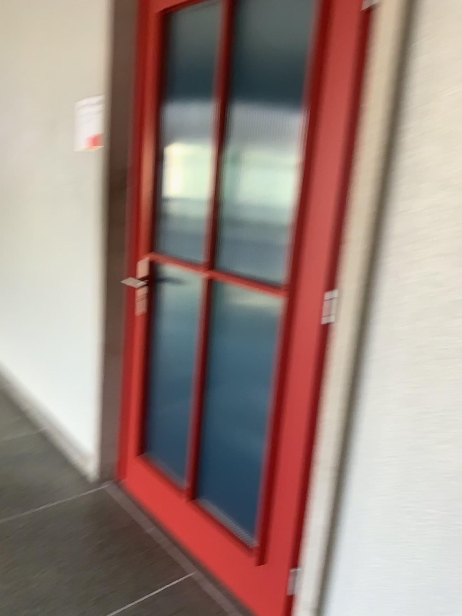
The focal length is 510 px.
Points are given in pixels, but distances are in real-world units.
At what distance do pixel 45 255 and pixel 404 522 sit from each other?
2272 millimetres

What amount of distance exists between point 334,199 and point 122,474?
168 centimetres

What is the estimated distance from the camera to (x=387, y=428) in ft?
4.02

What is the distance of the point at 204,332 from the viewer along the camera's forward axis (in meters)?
1.82

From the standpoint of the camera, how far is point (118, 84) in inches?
81.1

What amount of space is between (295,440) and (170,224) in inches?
45.8

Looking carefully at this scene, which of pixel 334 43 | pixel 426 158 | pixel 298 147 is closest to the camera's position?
pixel 426 158

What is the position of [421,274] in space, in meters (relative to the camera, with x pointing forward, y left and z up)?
(1.13, -0.41, 0.07)

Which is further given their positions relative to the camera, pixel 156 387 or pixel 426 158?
pixel 156 387

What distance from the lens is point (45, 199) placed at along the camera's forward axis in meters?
2.74

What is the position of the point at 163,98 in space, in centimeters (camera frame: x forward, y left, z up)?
(200, 27, 80)

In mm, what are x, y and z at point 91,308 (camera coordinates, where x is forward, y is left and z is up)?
(2410, 659, -9)

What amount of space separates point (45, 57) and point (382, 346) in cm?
232

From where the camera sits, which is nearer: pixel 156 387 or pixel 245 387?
pixel 245 387

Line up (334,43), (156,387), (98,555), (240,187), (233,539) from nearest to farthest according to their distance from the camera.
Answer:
(334,43) < (240,187) < (233,539) < (98,555) < (156,387)

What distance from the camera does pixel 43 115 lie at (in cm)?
267

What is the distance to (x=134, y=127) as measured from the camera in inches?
82.0

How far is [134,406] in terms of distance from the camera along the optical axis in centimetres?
224

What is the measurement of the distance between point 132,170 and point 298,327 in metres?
1.06

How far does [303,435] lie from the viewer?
152 cm

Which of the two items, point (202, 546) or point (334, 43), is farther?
point (202, 546)

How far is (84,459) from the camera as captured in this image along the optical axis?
2.52m

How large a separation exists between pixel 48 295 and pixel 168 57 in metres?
1.45
